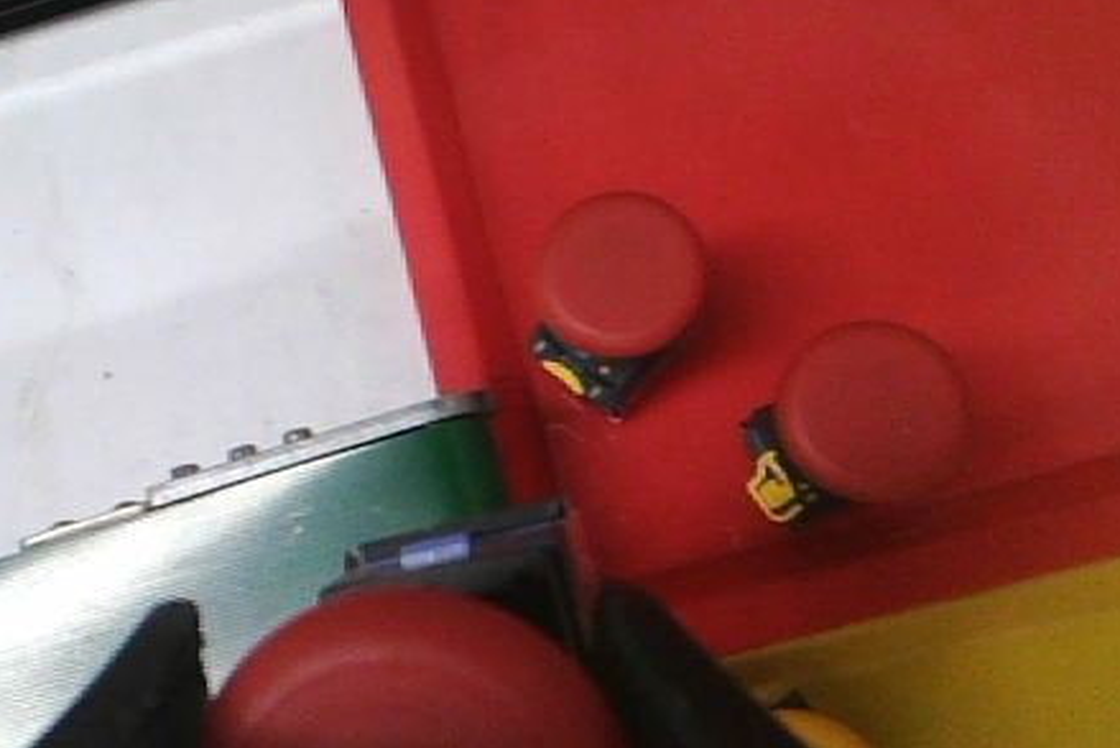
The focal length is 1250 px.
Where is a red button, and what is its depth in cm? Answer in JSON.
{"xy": [623, 264], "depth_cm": 27.2}
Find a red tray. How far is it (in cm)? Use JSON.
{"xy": [886, 21], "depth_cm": 35.5}
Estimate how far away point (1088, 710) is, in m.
0.31
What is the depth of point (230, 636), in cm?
27.6
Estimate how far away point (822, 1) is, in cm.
35.9
